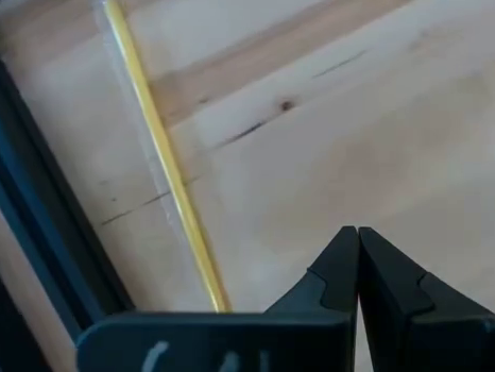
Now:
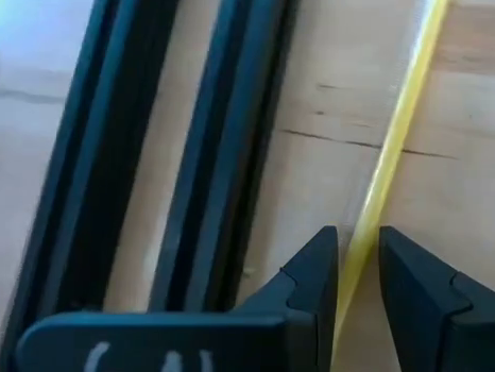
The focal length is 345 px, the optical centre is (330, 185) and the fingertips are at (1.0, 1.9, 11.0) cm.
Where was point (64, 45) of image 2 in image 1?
out of view
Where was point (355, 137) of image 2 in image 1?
[147, 199]
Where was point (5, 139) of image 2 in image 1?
out of view
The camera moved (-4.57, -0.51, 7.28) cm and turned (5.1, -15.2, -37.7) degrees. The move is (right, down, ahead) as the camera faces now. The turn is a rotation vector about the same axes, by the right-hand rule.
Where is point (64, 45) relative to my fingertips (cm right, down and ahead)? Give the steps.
Match in image 1: out of view, so can't triangulate
Depth ≈ 13.6 cm
Right of the camera ≈ -10.7 cm
Down from the camera ≈ -5.6 cm
Offset = (right, down, depth) − fingertips = (-10.7, -5.6, 13.6) − (1.0, 1.9, 11.0) = (-11.7, -7.5, 2.6) cm
Would the fingertips close on that exact spot? no
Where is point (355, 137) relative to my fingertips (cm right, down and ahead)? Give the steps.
Match in image 1: (147, 199)
Lens distortion: small
Without the rotation = (147, 199) rotated by (-5.1, 15.2, 37.7) degrees = (264, 149)
Shift in x = 264 − 355 = -91 px
Pixels from centre = 264 − 330 = -66 px
Depth = (focal length × move right − pixels from centre × move ahead) / shift = (345 × (-4.57) − (-66) × 7.28) / (-91) = (-1576.65 − (-480.48)) / (-91) = -1096.17 / (-91) = 12.0 cm
Right of the camera = (x − centre x) × depth / focal length = (355 − 330) × 12.0 / 345 = 0.9 cm
Down from the camera = (y − centre y) × depth / focal length = (137 − 185) × 12.0 / 345 = -1.7 cm
Offset = (right, down, depth) − fingertips = (0.9, -1.7, 12.0) − (1.0, 1.9, 11.0) = (-0.1, -3.6, 1.0) cm
Would the fingertips close on that exact spot? no
